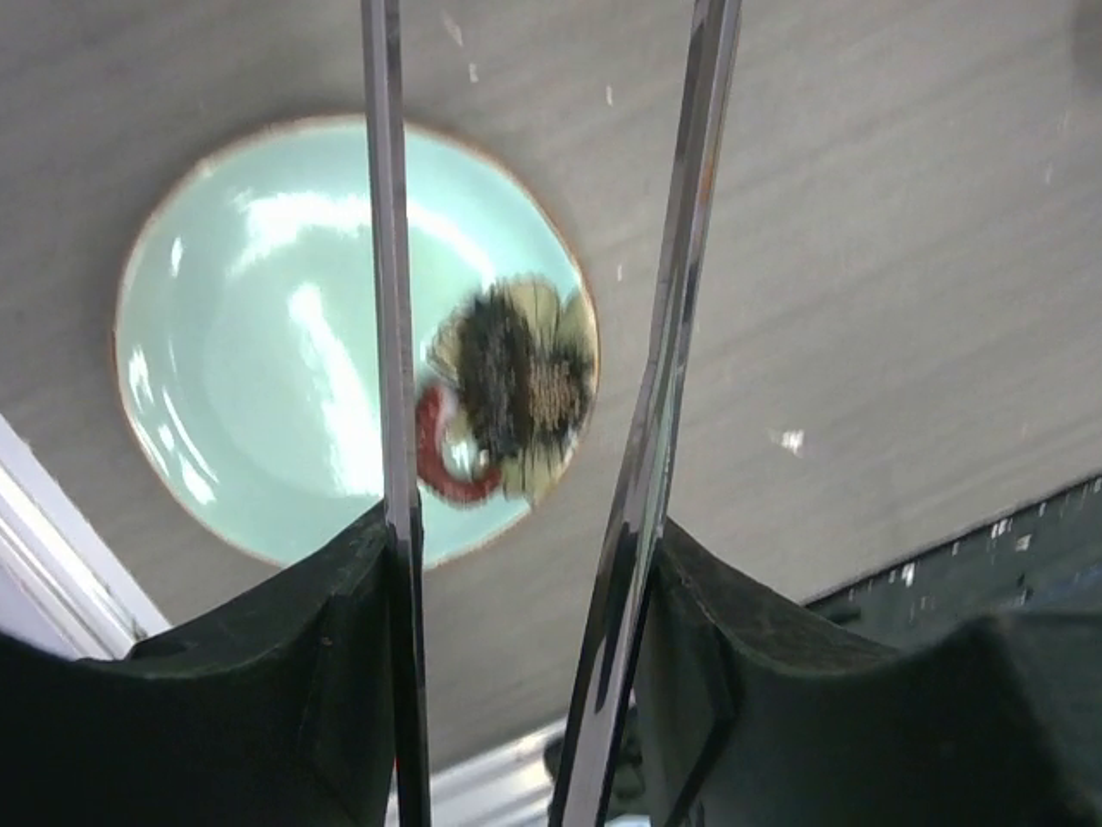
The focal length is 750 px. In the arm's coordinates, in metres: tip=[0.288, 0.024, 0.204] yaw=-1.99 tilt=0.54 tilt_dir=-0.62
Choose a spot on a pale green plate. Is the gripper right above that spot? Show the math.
Pale green plate: pixel (243, 323)
Spot straight below the gripper: (474, 318)
Gap right in the image ≈ -0.096 m
Gap up in the image ≈ 0.001 m
Image right, in the arm's axes = (cos(yaw), sin(yaw)) = (cos(-1.99), sin(-1.99)) = (-0.407, -0.913)
Image up, in the arm's axes = (-sin(yaw), cos(yaw)) = (0.913, -0.407)
Move = gap right · image right + gap up · image up = -0.096 · (-0.407, -0.913) + 0.001 · (0.913, -0.407) = (0.040, 0.087) m
Target = tip + move = (0.288, 0.024) + (0.040, 0.087) = (0.328, 0.111) m
Distance to move = √(0.040² + 0.087²) = 0.096 m
Lined up (within 0.02 m)? 0.096 ≥ 0.02, so no
